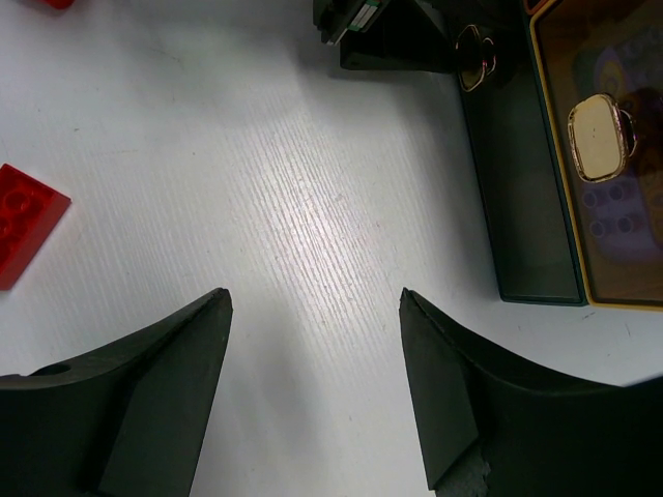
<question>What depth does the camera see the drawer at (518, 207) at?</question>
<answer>The drawer at (518, 207) sits about 25.8 centimetres away.</answer>
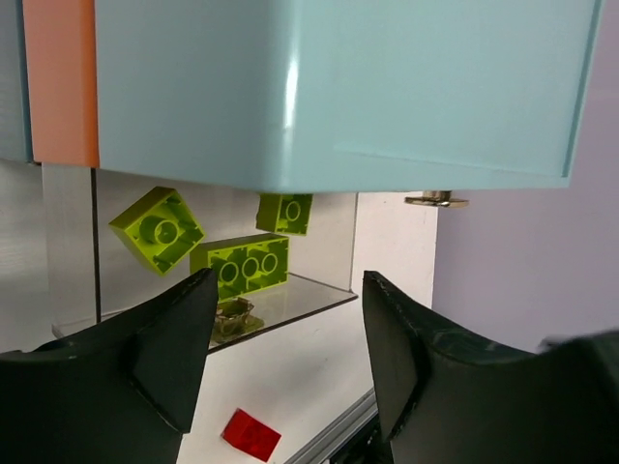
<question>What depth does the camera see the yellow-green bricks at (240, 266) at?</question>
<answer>The yellow-green bricks at (240, 266) sits about 23.3 centimetres away.</answer>
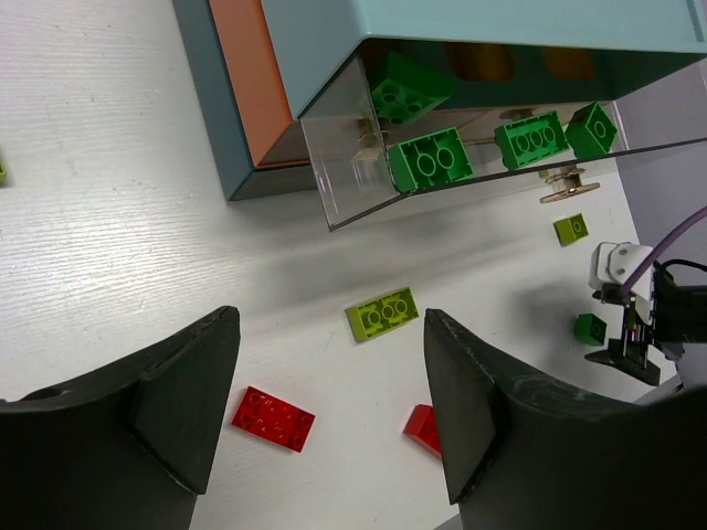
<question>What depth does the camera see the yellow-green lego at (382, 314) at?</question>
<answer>The yellow-green lego at (382, 314) sits about 40.4 centimetres away.</answer>
